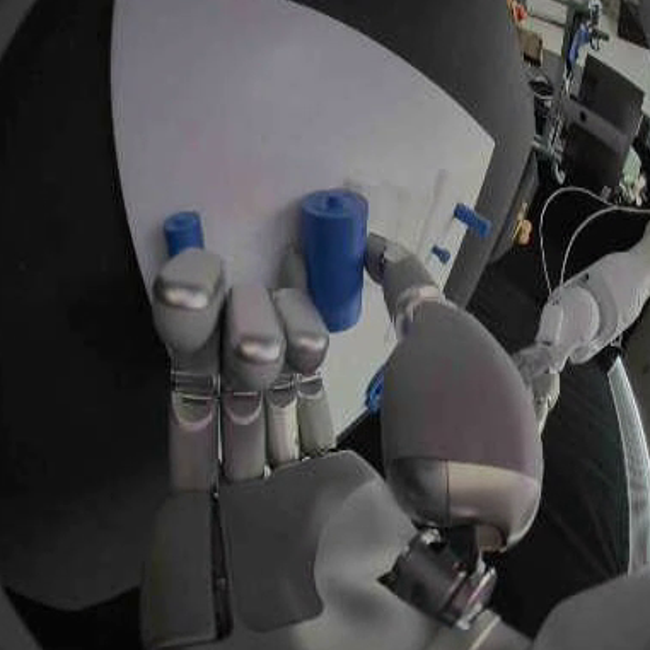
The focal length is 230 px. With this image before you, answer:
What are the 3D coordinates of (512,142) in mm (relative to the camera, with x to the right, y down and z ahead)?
(340, -269, 280)

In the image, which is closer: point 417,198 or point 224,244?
point 224,244

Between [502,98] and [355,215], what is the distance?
0.992 ft

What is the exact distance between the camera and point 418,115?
4.81 inches

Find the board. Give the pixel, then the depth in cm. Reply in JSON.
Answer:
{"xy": [273, 103], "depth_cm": 7.6}

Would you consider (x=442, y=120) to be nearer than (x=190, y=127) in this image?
No

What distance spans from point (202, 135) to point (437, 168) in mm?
181

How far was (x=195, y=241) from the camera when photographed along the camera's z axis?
2.85 inches

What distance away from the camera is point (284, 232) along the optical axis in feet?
0.370

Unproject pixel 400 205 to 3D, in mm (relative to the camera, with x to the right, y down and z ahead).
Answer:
(56, -73, 159)

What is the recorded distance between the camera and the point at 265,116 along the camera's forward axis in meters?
0.077

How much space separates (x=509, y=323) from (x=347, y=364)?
2.315 meters

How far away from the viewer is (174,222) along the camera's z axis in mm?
70

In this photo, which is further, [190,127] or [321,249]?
[321,249]

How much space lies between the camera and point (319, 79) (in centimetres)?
7.9

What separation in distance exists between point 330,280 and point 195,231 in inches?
2.61

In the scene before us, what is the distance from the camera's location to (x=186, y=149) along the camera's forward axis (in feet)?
0.216

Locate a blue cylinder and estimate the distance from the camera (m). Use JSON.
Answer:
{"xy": [335, 253], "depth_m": 0.106}

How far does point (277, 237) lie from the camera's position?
0.112 m

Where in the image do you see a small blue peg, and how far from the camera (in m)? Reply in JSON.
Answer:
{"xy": [183, 232], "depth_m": 0.068}
